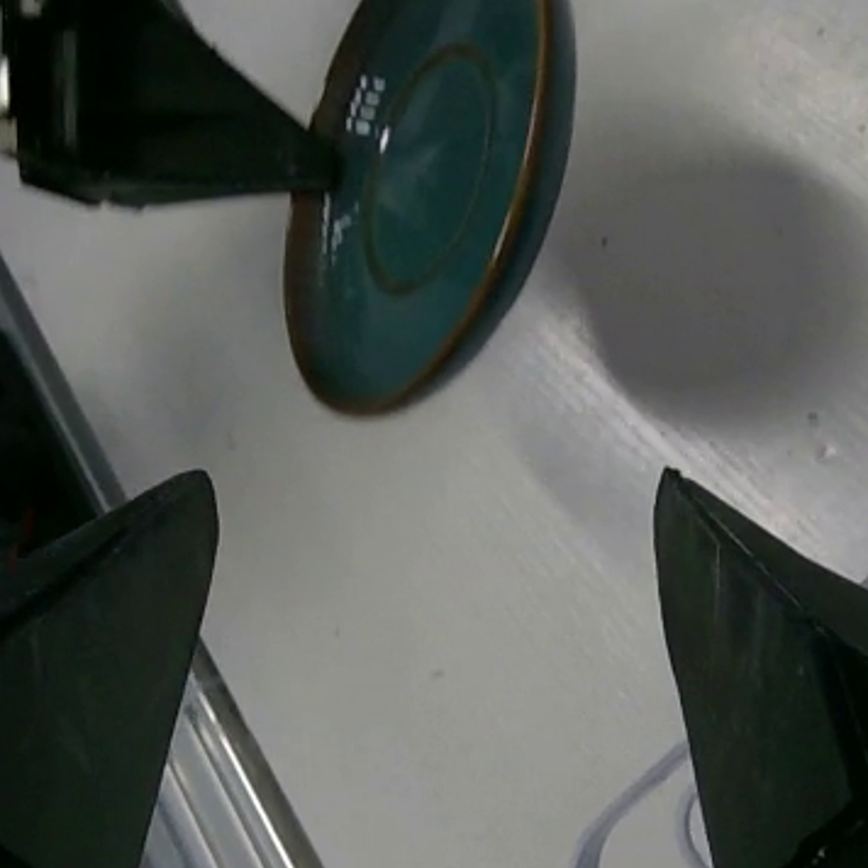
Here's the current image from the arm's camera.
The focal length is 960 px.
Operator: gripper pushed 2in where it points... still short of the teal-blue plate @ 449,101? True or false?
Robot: true
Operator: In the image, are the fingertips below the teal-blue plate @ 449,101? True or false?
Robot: true
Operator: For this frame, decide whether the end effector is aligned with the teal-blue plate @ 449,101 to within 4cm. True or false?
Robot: true
